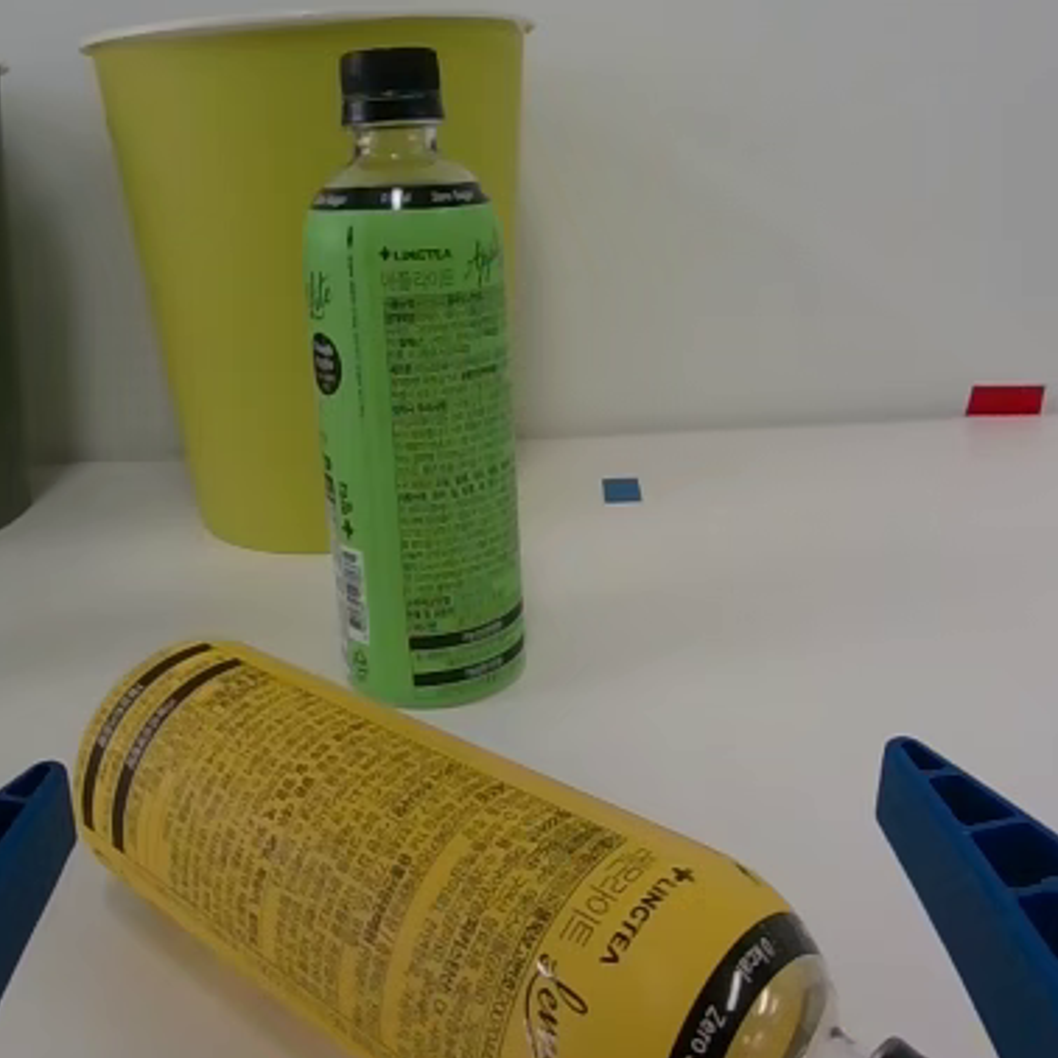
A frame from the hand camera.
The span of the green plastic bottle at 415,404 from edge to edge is sixty millimetres.
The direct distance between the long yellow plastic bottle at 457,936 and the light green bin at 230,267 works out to three hundred thirty-nine millimetres.
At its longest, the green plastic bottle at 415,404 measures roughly two hundred six millimetres.
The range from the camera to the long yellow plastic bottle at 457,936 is one hundred eighty-four millimetres.
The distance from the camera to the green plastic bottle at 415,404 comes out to three hundred thirty-two millimetres.
